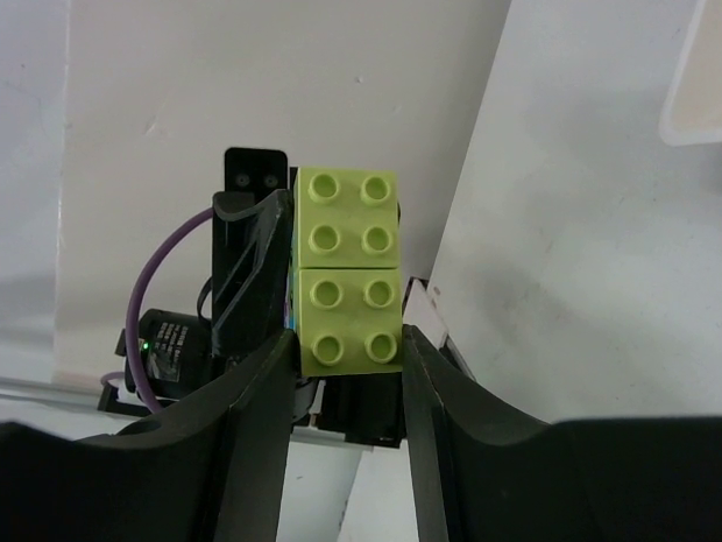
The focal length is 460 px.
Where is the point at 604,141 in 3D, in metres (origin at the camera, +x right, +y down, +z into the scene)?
(0.183, -0.097, 0.342)

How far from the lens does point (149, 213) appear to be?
0.668m

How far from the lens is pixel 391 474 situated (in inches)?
27.08

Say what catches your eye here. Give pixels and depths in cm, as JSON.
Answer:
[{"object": "yellow-green bricks", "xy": [347, 271], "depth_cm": 14.1}]

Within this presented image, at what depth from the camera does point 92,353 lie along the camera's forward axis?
73.5 cm

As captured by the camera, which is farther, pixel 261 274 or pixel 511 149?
pixel 511 149

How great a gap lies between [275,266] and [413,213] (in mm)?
585

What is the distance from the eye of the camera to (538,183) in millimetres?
428

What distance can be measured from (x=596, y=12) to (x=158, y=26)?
1.685 ft

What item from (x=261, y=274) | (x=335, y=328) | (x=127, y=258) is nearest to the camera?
(x=335, y=328)

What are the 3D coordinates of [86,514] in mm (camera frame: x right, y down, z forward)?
(-25, 22, 42)

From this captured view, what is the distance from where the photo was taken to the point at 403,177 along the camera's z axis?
717mm

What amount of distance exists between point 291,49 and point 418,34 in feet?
0.589

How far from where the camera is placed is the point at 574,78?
1.310 ft

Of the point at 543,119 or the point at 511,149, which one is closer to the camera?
the point at 543,119

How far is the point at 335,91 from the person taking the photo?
0.660 metres

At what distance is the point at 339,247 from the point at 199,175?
579 millimetres

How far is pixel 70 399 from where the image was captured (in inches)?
28.41
